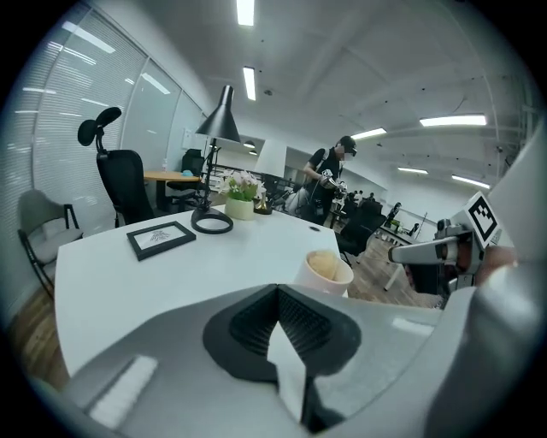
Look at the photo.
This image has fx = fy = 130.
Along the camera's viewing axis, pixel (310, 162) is 1.20 meters out.
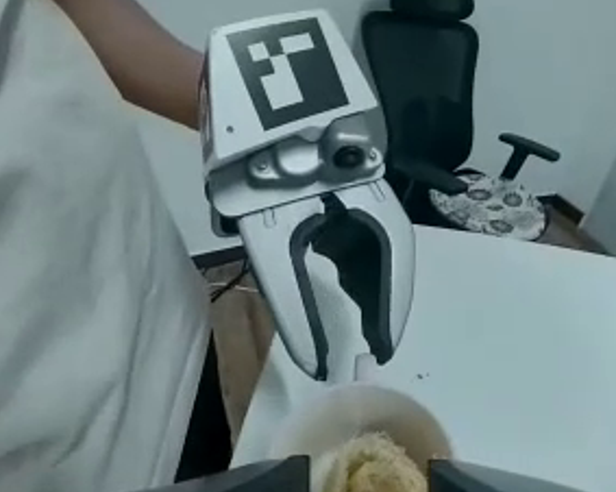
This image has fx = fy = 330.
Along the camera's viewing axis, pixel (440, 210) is 1.00 meters out.
